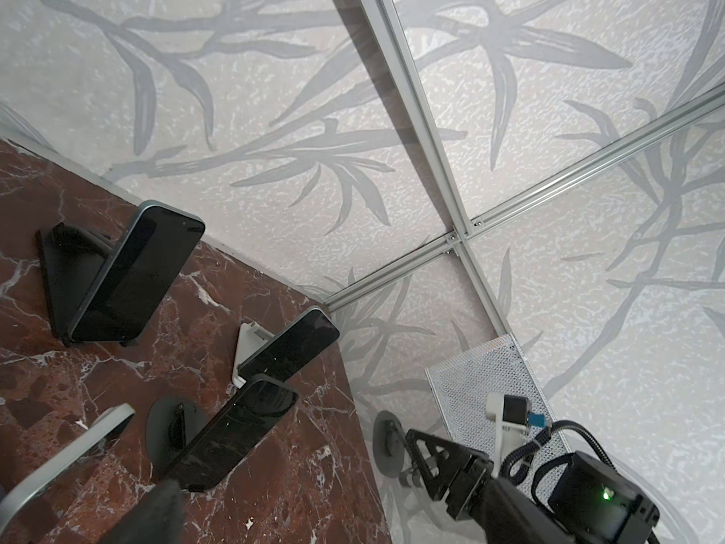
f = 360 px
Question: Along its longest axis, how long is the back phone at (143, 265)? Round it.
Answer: Approx. 6 in

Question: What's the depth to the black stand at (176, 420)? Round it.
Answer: Approx. 16 in

